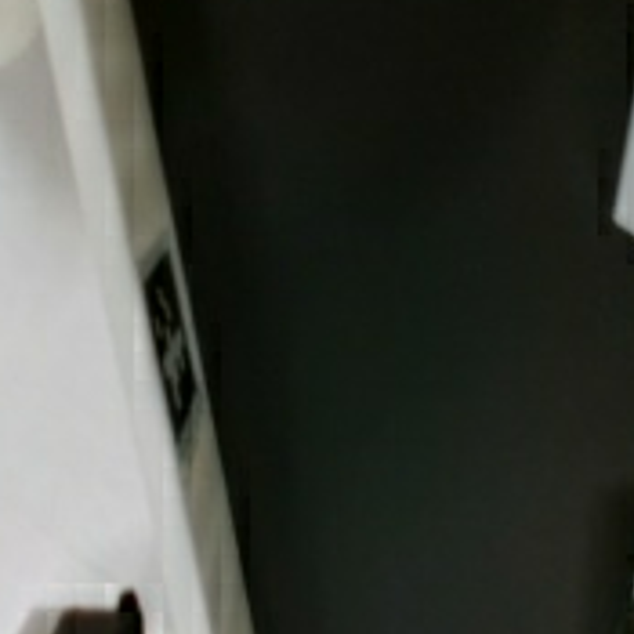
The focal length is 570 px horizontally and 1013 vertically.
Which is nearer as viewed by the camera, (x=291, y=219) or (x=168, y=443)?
(x=168, y=443)

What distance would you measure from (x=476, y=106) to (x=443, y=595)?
0.071m

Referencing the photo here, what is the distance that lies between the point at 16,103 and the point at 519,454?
0.408ft

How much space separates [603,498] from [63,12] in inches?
5.37

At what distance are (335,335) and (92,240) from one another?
0.057 m

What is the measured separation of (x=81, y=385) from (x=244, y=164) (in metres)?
0.048

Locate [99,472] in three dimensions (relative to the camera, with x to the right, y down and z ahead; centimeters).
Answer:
(-5.2, 2.1, 13.9)

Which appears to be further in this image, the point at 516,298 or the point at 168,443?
the point at 516,298

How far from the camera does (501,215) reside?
0.133 metres

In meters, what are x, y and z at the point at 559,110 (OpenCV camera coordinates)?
(0.055, -0.027, 0.129)

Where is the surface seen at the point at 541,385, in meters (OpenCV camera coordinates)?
(0.056, 0.010, 0.140)

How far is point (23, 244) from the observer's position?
13.0cm

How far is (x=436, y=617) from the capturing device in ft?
0.490

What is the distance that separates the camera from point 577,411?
141 millimetres

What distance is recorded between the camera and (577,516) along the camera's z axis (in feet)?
0.479

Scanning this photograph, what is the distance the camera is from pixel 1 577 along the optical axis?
0.468 feet

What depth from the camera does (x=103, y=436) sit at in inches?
5.41

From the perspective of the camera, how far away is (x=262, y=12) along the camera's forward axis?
0.408 ft

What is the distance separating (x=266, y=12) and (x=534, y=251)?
6.9 centimetres

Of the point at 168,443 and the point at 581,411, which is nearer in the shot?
the point at 168,443

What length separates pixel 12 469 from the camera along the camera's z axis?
13.8 cm
